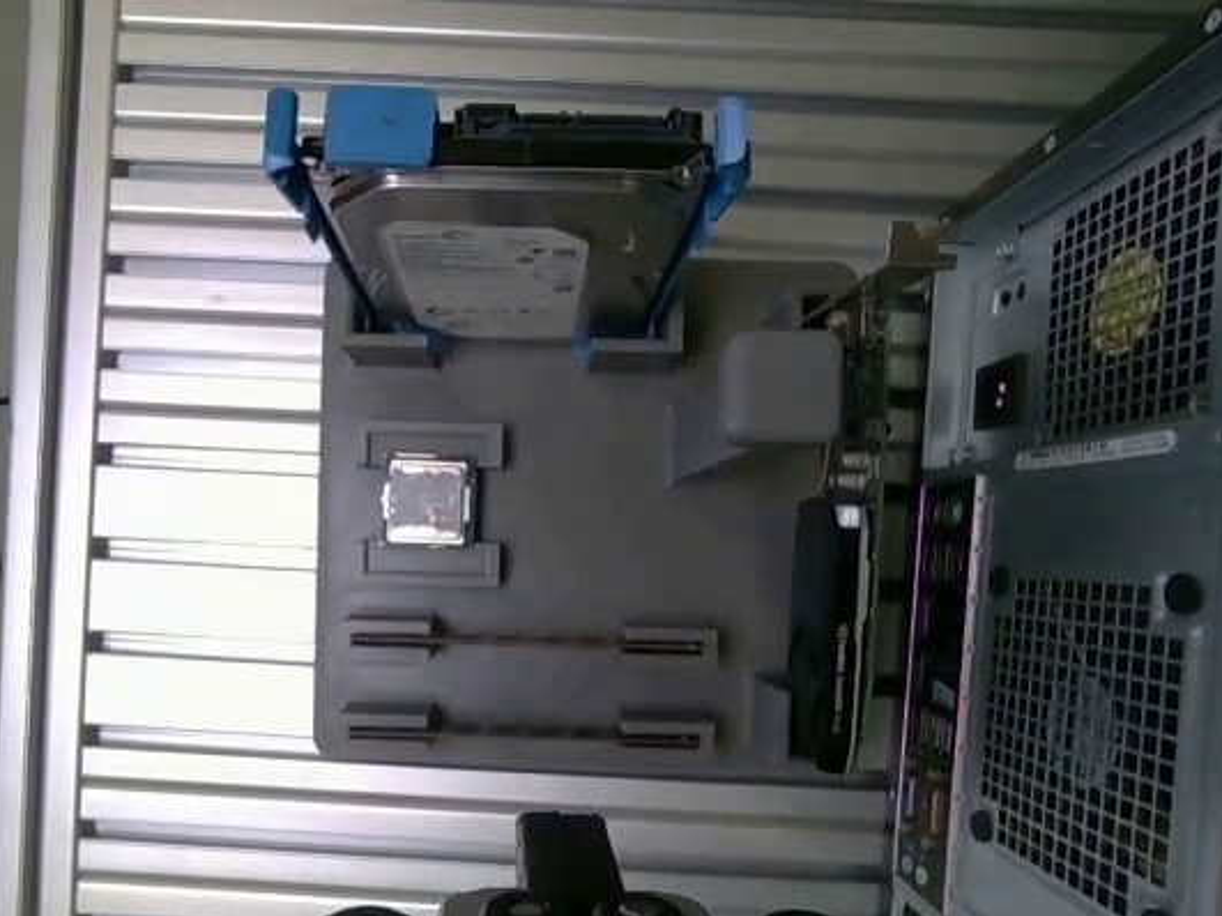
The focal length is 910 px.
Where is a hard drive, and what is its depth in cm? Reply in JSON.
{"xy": [512, 233], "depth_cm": 25.3}
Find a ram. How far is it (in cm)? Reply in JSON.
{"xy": [571, 640], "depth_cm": 36.5}
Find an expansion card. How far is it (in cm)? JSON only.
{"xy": [834, 668], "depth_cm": 29.7}
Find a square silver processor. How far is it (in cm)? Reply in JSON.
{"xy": [426, 500], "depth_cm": 35.6}
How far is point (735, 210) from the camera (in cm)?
37.2
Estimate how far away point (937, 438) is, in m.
0.36
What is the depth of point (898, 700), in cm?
37.3
